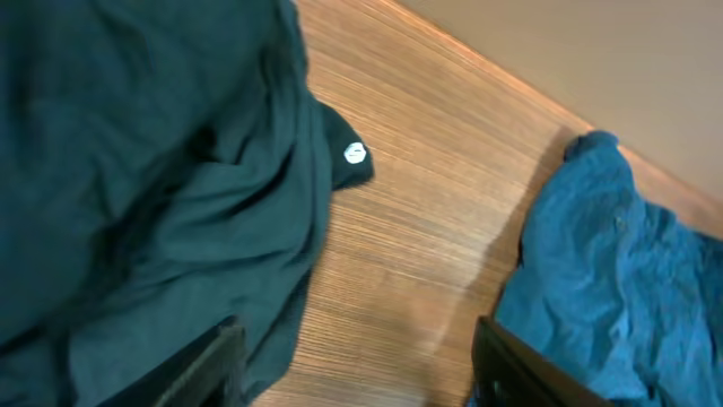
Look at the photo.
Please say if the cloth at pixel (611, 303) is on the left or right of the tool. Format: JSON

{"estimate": "right"}

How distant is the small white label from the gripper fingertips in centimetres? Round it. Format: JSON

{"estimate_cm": 25}

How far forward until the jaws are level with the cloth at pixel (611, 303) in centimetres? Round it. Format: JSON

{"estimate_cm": 23}

